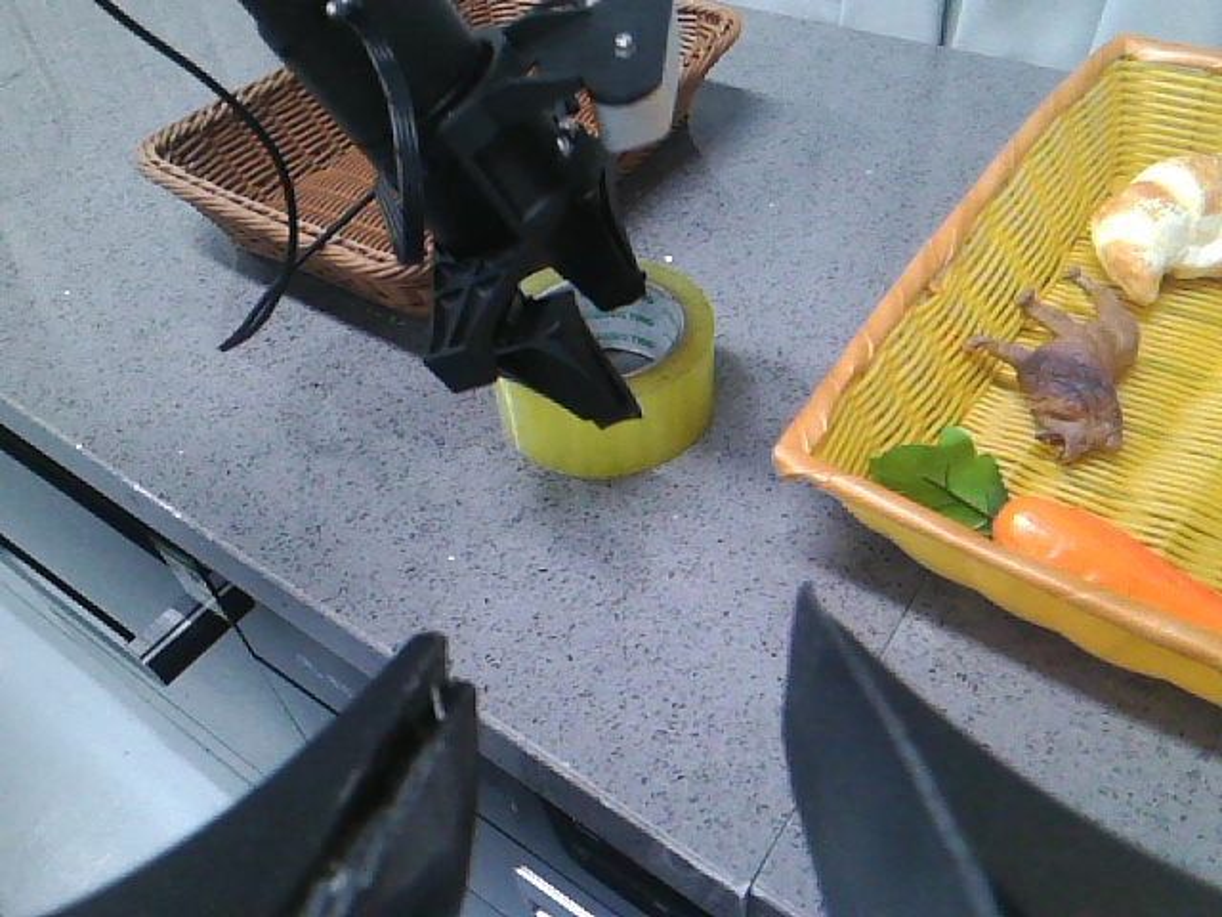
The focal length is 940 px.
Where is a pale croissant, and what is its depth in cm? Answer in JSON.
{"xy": [1159, 228], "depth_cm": 46.5}
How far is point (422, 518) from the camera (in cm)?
43.5
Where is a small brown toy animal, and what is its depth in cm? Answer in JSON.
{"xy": [1066, 377], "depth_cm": 41.1}
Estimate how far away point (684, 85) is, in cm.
59.4
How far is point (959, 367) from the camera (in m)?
0.446
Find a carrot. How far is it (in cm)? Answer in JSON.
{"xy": [1075, 539], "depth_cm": 34.5}
